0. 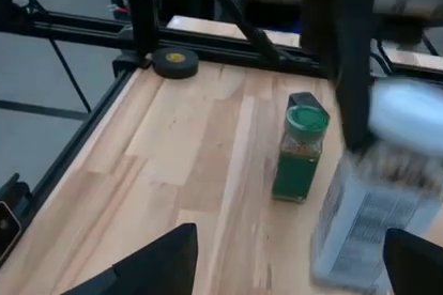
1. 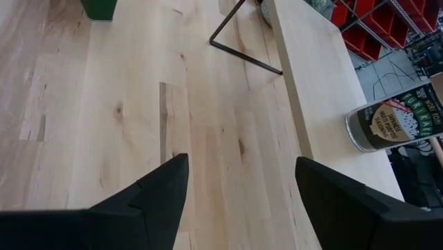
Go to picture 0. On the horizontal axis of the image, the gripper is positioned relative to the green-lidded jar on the left.
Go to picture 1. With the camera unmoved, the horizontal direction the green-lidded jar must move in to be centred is right.
